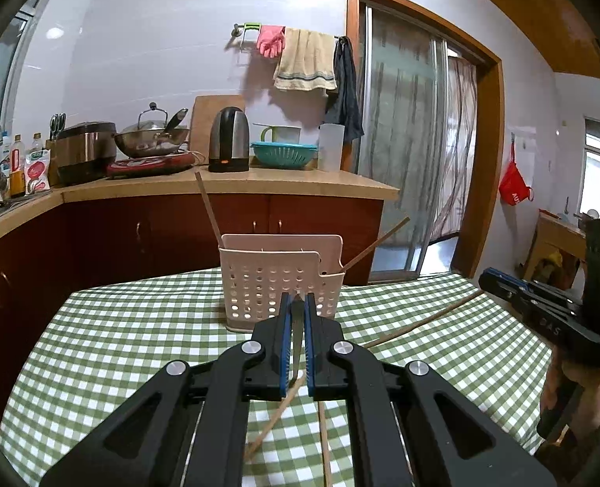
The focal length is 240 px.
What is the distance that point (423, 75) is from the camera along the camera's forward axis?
1.326m

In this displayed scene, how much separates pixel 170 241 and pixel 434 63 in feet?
6.516

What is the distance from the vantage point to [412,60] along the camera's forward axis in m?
1.276

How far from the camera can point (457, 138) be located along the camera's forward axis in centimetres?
160.2

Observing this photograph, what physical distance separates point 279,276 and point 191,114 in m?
1.068

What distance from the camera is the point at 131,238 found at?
0.617 meters

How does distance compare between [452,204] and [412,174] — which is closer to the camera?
[412,174]

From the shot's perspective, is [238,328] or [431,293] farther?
[431,293]

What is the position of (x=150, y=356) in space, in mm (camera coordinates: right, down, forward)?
(-219, 167, 279)

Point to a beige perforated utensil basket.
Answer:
[277,288]

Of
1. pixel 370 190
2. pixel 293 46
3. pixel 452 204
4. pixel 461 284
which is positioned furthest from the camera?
pixel 452 204

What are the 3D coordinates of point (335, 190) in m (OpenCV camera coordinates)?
(0.102, -0.153, 0.678)

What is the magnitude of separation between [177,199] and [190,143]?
55.2 centimetres

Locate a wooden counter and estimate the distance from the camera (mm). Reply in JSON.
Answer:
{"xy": [228, 184], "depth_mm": 615}

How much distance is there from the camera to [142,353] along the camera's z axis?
0.278 metres

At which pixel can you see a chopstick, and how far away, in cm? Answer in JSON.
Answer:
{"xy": [277, 413], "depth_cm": 23.2}

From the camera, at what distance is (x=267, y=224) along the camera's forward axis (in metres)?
0.697

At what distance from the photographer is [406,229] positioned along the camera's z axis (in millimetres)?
1731

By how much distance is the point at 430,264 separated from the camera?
1.970 meters

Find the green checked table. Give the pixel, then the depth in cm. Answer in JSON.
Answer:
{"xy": [114, 341], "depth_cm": 28.2}

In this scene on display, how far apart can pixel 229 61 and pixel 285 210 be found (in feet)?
2.939
